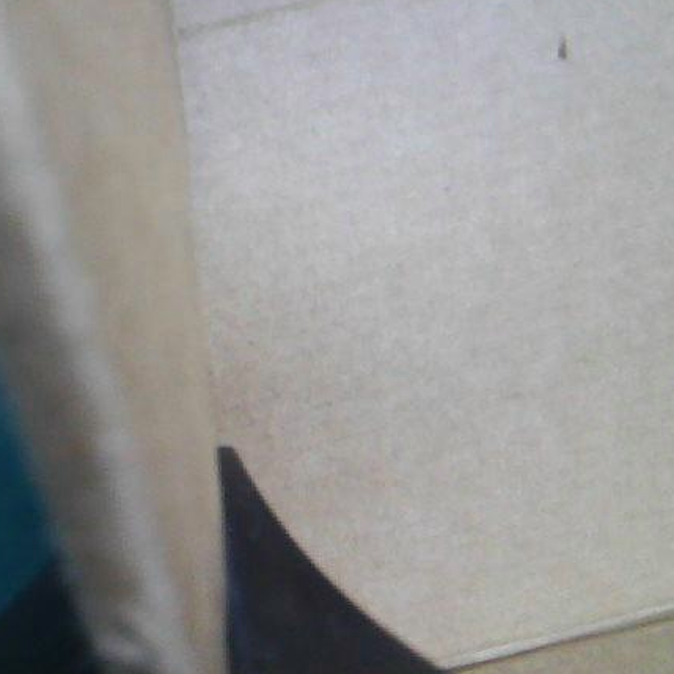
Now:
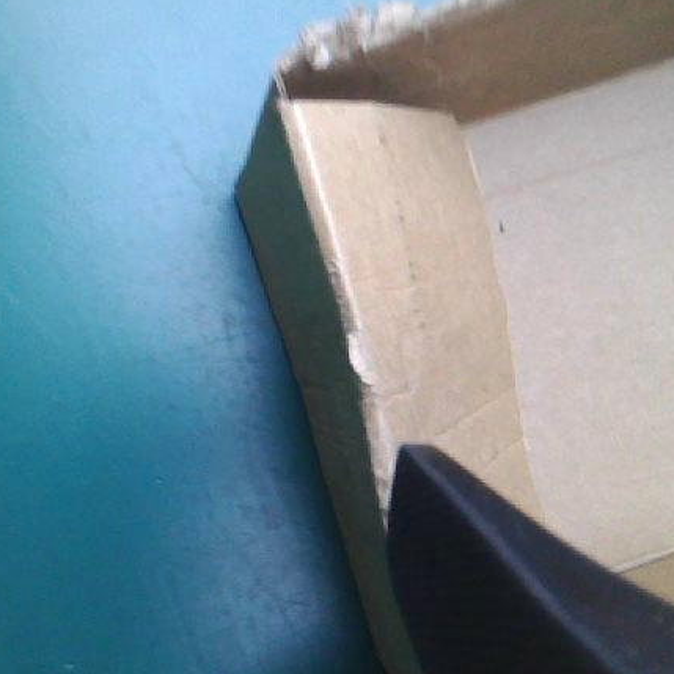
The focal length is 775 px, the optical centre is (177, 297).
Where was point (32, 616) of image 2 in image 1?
out of view
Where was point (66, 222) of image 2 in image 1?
out of view
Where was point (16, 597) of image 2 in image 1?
out of view
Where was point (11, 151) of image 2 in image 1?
out of view
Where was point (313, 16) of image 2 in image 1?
out of view
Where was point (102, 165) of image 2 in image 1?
out of view
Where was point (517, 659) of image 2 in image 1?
on the gripper
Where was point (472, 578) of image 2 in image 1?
on the gripper
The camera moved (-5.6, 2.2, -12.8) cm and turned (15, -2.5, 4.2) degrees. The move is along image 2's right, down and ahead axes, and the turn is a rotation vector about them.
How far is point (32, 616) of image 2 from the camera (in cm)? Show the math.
In image 1: out of view, so can't triangulate
Depth by eye ≈ 29.3 cm
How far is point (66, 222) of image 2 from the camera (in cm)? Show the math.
In image 1: out of view, so can't triangulate
Depth by eye ≈ 30.2 cm
